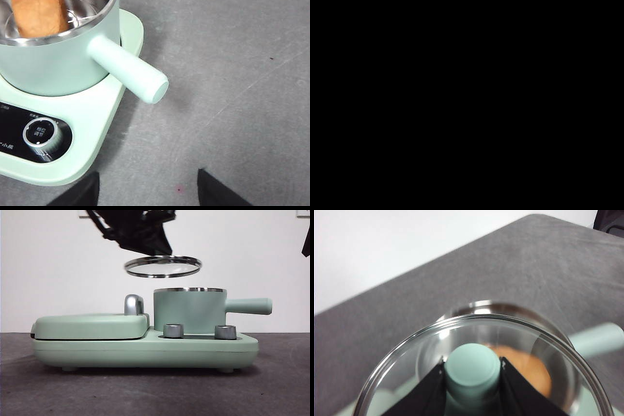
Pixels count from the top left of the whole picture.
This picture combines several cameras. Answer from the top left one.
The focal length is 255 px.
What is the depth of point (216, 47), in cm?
42.2
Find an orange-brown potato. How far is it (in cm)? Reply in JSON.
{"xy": [38, 8], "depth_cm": 24.5}
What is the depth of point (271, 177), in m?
0.317
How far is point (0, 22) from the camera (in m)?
0.288
